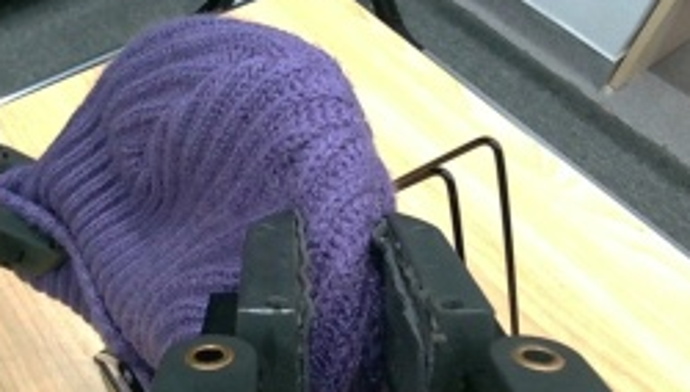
**distance camera point (373,205)
Answer in centimeters.**
Somewhere near 12 cm.

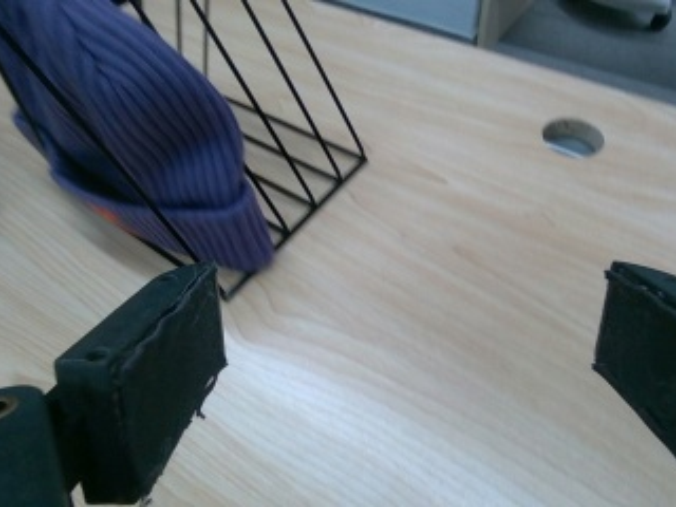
**distance camera point (315,311)
Answer in centimeters.**
Somewhere near 29 cm.

